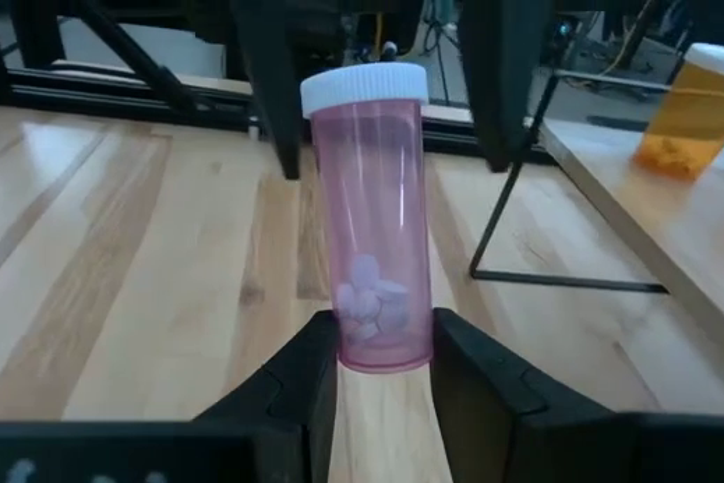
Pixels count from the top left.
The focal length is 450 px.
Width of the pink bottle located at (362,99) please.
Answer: 21 millimeters
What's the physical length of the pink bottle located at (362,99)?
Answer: 63 millimeters
